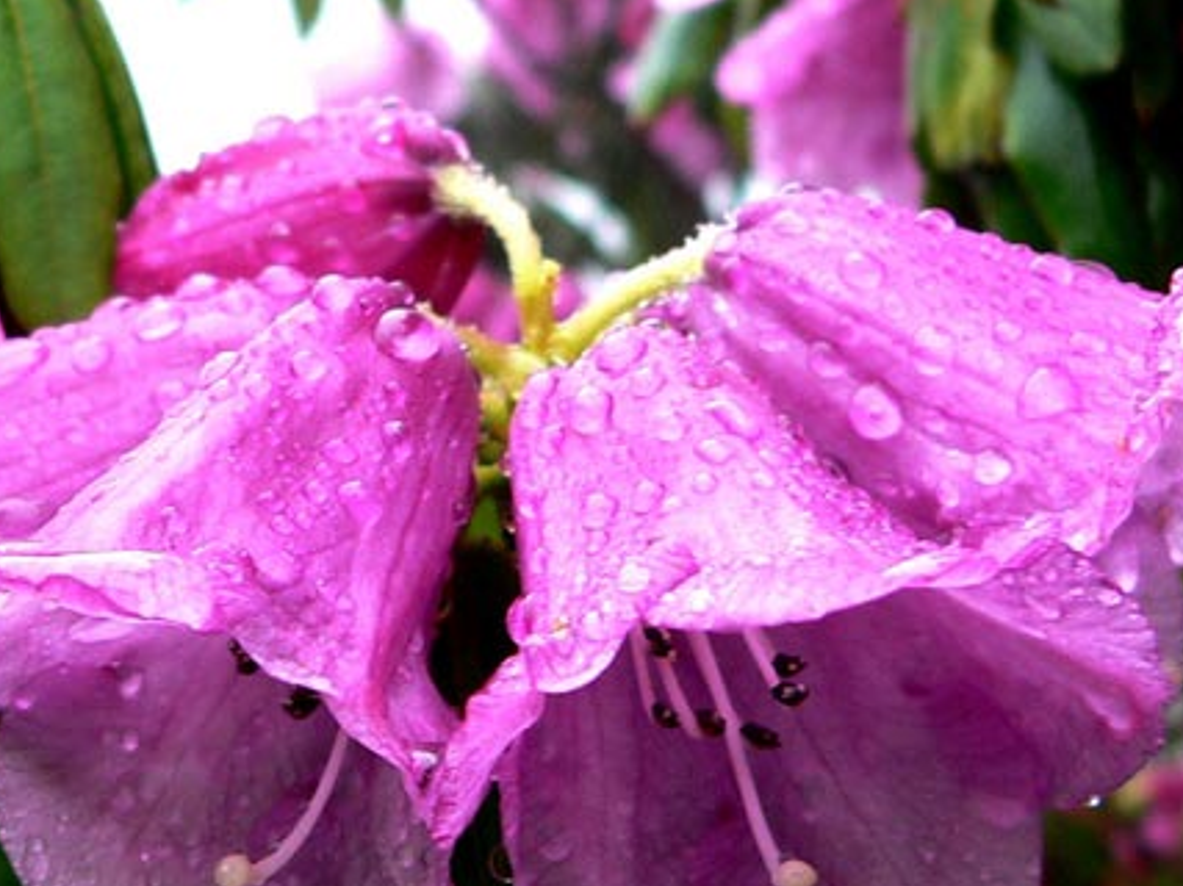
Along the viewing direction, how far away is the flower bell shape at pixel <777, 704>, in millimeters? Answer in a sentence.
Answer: The flower bell shape at pixel <777, 704> is at a depth of 222 millimeters.
